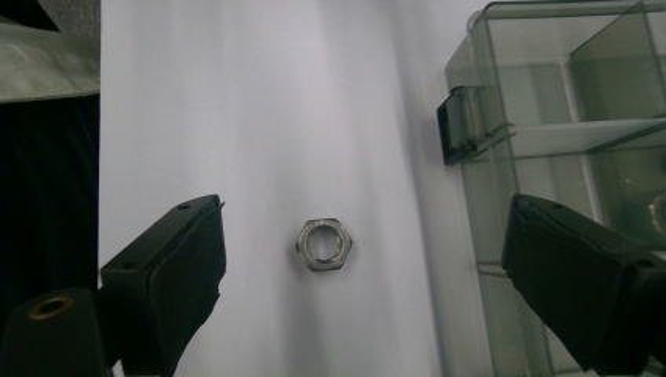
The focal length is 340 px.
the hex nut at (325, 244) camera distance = 5.9in
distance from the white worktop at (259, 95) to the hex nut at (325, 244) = 3.0in
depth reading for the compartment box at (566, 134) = 5.0in
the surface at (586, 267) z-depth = 2.7in
